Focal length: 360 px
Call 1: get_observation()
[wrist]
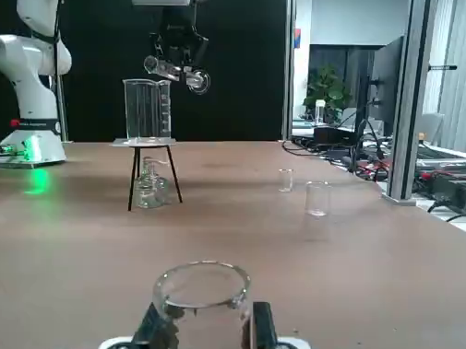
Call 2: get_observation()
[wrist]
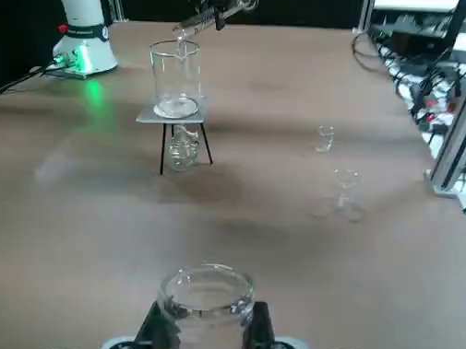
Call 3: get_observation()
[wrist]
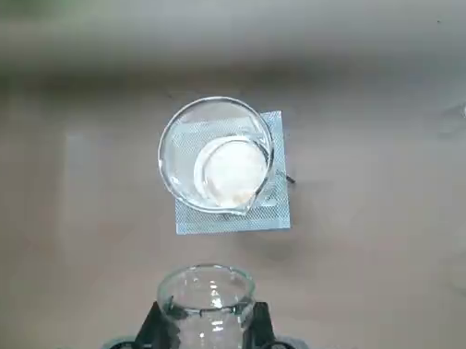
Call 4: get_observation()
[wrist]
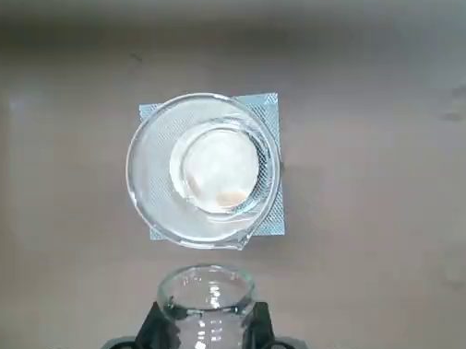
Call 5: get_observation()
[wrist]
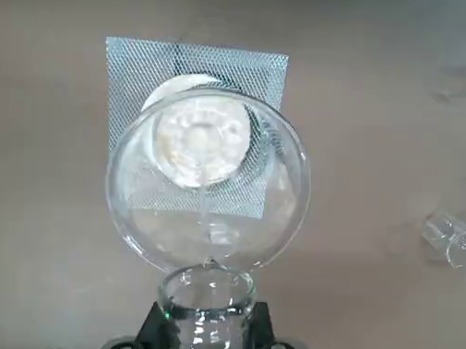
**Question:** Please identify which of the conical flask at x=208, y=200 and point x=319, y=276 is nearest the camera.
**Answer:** The conical flask at x=208, y=200

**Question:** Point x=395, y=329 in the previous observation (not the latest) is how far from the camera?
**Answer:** 44.8 cm

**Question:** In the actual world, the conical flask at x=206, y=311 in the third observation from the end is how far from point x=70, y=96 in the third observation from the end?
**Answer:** 55.5 cm

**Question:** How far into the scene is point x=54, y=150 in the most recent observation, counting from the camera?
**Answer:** 39.2 cm

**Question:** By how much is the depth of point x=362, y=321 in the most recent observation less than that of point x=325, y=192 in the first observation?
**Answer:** 17.5 cm

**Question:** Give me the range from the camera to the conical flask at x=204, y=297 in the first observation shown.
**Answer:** 13.4 cm

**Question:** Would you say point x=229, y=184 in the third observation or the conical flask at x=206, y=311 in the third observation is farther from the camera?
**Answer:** Point x=229, y=184 in the third observation

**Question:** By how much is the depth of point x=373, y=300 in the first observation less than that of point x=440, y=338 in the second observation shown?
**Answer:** 7.3 cm

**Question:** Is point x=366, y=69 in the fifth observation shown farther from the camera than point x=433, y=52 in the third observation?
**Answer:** No

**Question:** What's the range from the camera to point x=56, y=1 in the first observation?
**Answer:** 106.5 cm

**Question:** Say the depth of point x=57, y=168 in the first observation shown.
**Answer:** 113.6 cm

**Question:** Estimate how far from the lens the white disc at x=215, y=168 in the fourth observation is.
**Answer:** 32.2 cm

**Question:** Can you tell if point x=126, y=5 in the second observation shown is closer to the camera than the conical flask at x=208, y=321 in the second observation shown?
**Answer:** No

